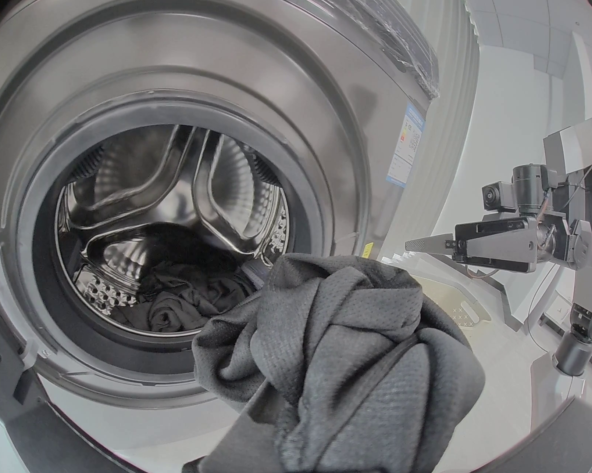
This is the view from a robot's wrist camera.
**Question:** Tell me whether the spot at pixel (232, 241) is closer to the camera than the spot at pixel (289, 145). Yes or no?
**Answer:** no

**Question:** Estimate the distance that separates the ribbed steel drum at (237, 179) and the spot at pixel (325, 93). No need to be exact. Answer in a sentence.
**Answer:** They're about 34cm apart.

